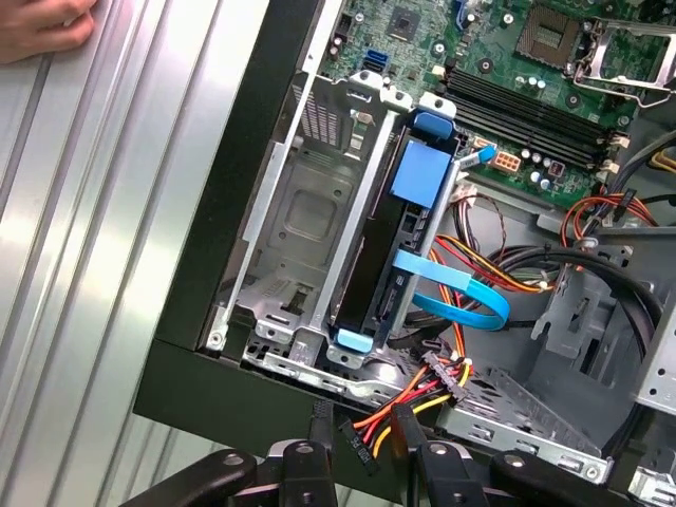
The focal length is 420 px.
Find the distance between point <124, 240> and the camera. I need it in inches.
Approximately 13.8 inches.

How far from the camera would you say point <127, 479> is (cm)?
It's about 36.3 centimetres away.

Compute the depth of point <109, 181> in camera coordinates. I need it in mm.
The camera is 347 millimetres from point <109, 181>.

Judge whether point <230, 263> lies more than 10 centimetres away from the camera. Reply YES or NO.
YES

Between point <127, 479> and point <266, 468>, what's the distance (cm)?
About 33.7 centimetres.

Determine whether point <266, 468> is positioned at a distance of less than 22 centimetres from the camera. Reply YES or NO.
YES

